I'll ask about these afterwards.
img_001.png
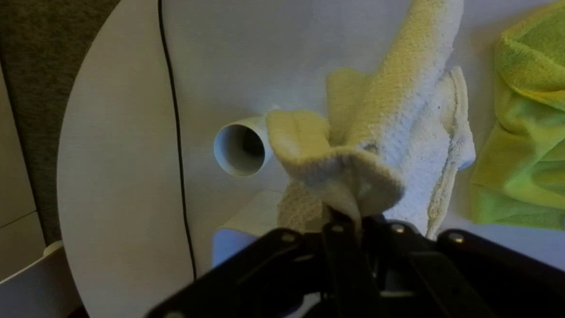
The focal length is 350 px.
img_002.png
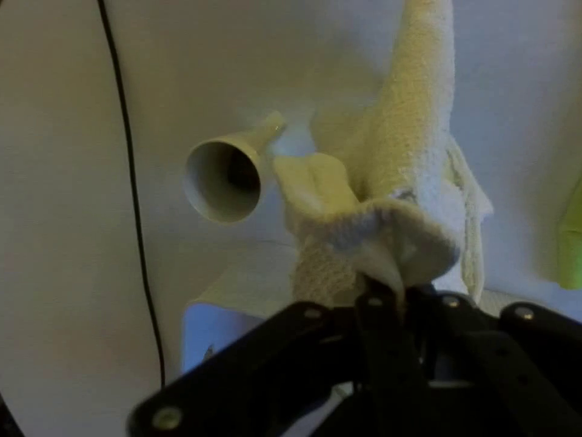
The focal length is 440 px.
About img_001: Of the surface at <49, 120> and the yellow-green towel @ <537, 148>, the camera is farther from the surface at <49, 120>.
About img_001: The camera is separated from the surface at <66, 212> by 82 cm.
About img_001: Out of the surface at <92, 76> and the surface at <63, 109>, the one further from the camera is the surface at <63, 109>.
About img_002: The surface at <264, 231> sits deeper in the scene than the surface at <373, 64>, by 11 cm.
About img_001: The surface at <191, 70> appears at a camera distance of 61 cm.
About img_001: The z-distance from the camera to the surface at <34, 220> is 180 cm.
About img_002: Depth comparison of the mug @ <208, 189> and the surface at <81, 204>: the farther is the surface at <81, 204>.
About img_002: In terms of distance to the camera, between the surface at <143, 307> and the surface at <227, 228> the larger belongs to the surface at <143, 307>.
